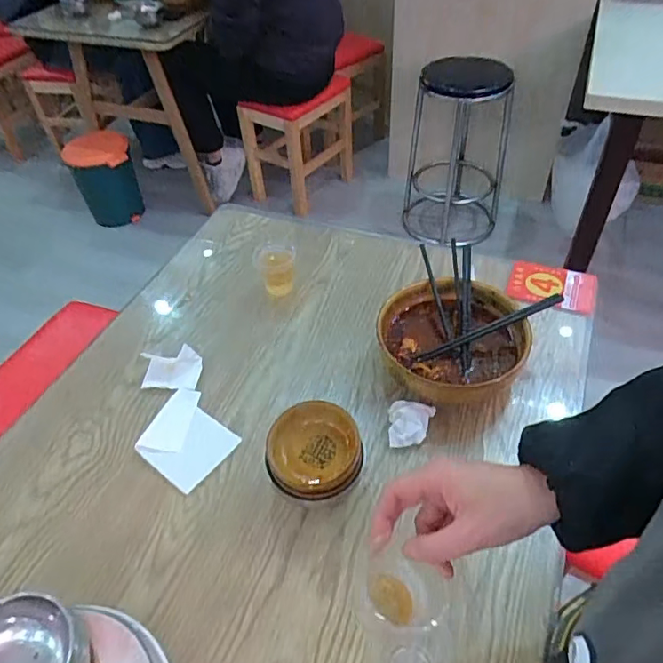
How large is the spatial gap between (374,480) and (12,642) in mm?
383

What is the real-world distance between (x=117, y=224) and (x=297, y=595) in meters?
2.042

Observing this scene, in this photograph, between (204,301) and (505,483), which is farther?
(204,301)

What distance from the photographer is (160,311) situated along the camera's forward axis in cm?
85.9

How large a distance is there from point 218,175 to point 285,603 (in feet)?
6.371

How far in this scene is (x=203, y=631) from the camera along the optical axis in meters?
0.541

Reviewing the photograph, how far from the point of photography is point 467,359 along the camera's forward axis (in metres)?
0.725

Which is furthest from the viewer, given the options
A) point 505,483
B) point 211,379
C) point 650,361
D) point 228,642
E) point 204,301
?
point 650,361

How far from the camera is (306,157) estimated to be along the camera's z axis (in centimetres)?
237.2

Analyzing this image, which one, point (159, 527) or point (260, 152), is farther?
point (260, 152)

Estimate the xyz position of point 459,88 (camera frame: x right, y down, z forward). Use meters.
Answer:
(0.416, -0.793, 1.755)

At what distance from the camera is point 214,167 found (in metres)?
2.174

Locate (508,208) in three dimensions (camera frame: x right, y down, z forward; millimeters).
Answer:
(730, -507, 2215)

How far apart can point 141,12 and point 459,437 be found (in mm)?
1774

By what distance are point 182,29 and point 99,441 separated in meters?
1.572

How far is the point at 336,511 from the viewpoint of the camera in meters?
0.620

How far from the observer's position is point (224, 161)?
2.170m

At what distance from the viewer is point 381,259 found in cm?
92.2

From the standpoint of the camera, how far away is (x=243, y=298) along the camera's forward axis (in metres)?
0.895

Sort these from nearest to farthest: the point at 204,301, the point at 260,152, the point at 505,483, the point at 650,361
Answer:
the point at 505,483, the point at 204,301, the point at 650,361, the point at 260,152

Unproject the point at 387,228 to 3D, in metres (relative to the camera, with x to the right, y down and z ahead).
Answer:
(0.266, -0.483, 2.534)

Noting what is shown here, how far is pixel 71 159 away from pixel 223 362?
1.586 meters

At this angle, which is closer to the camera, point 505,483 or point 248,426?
point 505,483
